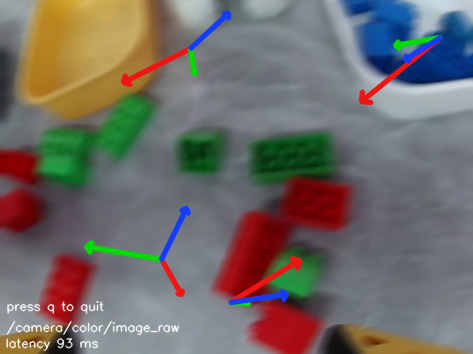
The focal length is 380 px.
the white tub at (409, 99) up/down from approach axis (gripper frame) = up 1.7 centimeters
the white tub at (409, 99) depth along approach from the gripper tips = 17.3 centimeters
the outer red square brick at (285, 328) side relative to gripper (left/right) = right
